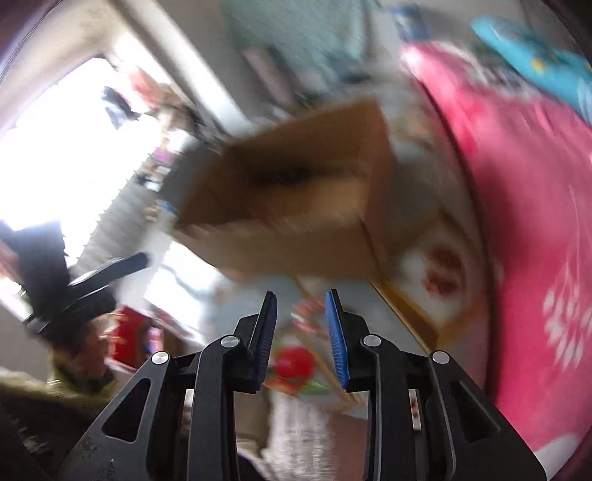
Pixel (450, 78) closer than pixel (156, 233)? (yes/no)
yes
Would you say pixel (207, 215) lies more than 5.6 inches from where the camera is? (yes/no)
yes
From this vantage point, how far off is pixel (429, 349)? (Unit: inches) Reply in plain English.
Approximately 6.6 inches.
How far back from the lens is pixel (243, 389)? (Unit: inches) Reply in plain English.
Looks like 2.6 inches.
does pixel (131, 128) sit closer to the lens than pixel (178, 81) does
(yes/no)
no
